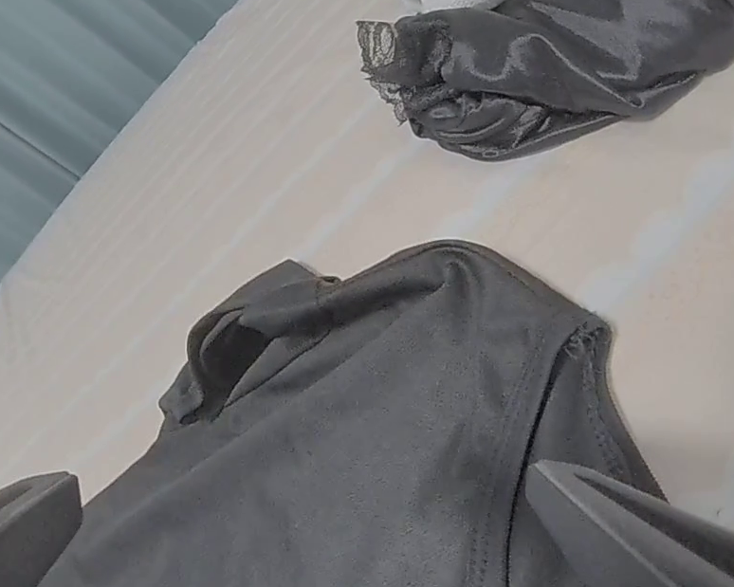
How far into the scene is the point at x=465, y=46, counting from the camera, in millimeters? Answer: Its depth is about 214mm.
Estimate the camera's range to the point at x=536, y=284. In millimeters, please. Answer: Close to 189mm.
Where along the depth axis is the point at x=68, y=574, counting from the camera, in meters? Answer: That's 0.273m.
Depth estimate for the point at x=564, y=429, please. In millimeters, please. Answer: Roughly 157mm from the viewpoint.
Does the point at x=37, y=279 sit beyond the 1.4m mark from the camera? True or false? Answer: false
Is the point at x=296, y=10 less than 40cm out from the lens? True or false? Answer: false
